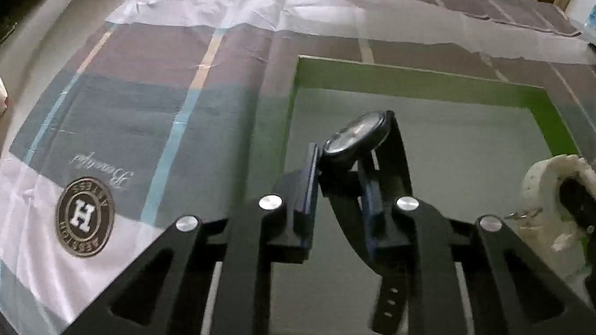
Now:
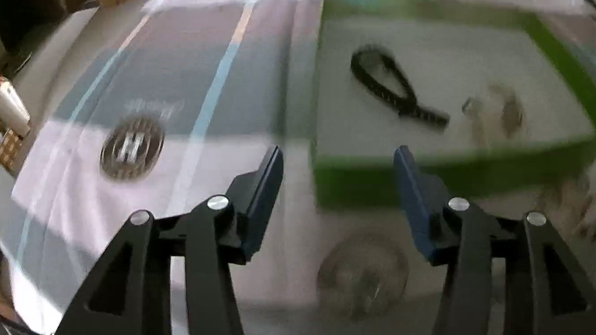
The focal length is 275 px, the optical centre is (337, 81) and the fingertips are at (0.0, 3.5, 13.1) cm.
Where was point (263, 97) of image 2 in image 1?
[219, 178]
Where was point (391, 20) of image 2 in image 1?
[377, 82]
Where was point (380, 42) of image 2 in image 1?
[363, 107]
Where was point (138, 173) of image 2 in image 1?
[92, 248]
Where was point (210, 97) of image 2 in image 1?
[162, 167]
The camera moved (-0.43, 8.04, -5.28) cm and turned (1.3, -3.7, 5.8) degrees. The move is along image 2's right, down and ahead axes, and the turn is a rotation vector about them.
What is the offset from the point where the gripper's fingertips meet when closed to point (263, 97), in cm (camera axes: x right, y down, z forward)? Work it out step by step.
In image 1: (219, 178)
Lens distortion: too large to triangulate
Depth by eye ≈ 26.5 cm
Right of the camera ≈ -7.3 cm
Down from the camera ≈ 1.7 cm
From the fingertips = (right, down, depth) − fingertips = (-7.3, 1.7, 26.5) − (0.0, 3.5, 13.1) = (-7.3, -1.8, 13.4) cm
Between the fingers? no
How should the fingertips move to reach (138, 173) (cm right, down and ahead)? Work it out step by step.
In image 1: (92, 248)
Lens distortion: too large to triangulate
Depth by eye ≈ 18.9 cm
Right of the camera ≈ -17.9 cm
Down from the camera ≈ 8.3 cm
From the fingertips = (right, down, depth) − fingertips = (-17.9, 8.3, 18.9) − (0.0, 3.5, 13.1) = (-17.9, 4.8, 5.8) cm
Between the fingers? no
